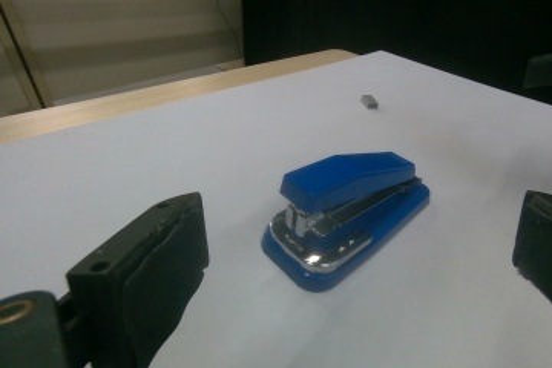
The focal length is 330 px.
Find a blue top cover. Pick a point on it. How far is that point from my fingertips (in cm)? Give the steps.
Where the fingertips would meet: at (353, 206), depth ≈ 11.4 cm
Blue top cover: at (339, 180), depth ≈ 18.5 cm
Forward = object depth - fingertip depth = 18.5 - 11.4 = 7.1 cm
Right of the fingertips ≈ -0.2 cm
Down from the fingertips ≈ -1.0 cm
Distance = sqrt(forward^2 + right^2 + down^2) = sqrt(7.1^2 + (-0.2)^2 + (-1.0)^2) = 7.2 cm
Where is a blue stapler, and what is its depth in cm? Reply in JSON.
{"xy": [354, 195], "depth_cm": 19.7}
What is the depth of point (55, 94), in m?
1.191
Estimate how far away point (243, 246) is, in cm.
21.0
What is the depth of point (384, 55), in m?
0.595
